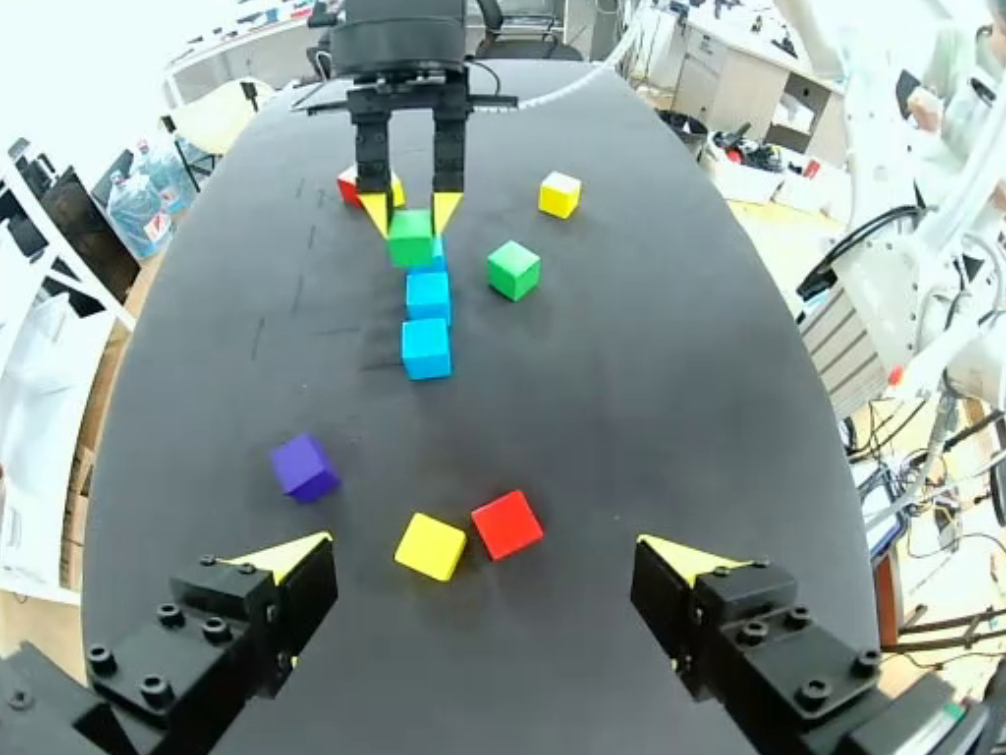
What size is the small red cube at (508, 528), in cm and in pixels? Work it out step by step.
True size ≈ 3.1 cm
Edges: (495, 500), (519, 550)
Apparent size = √((519 − 495)² + (550 − 500)²) = 55 px
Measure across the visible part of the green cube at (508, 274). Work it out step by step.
True size ≈ 4.0 cm
Edges: (495, 289), (531, 252)
Apparent size = √((531 − 495)² + (289 − 252)²) = 52 px
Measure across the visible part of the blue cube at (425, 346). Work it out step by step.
True size ≈ 4.0 cm
Edges: (422, 319), (429, 377)
Apparent size = √((429 − 422)² + (377 − 319)²) = 58 px
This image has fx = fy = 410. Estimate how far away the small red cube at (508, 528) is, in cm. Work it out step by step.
Distance = focal length × true size ÷ apparent size = 410 × 3.1 ÷ 55 = 23.1 cm
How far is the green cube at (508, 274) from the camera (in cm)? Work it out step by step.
Distance = focal length × true size ÷ apparent size = 410 × 4.0 ÷ 52 = 31.5 cm
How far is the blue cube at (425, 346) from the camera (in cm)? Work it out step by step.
Distance = focal length × true size ÷ apparent size = 410 × 4.0 ÷ 58 = 28.3 cm
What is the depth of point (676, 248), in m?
0.353
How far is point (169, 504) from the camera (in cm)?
24.8
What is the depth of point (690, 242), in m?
0.357
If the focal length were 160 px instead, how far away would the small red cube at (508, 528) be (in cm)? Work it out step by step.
Distance = focal length × true size ÷ apparent size = 160 × 3.1 ÷ 55 = 9.0 cm
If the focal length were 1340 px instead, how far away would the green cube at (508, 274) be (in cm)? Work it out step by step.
Distance = focal length × true size ÷ apparent size = 1340 × 4.0 ÷ 52 = 103.1 cm
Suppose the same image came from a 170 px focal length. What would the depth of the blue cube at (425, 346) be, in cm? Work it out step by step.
Distance = focal length × true size ÷ apparent size = 170 × 4.0 ÷ 58 = 11.7 cm
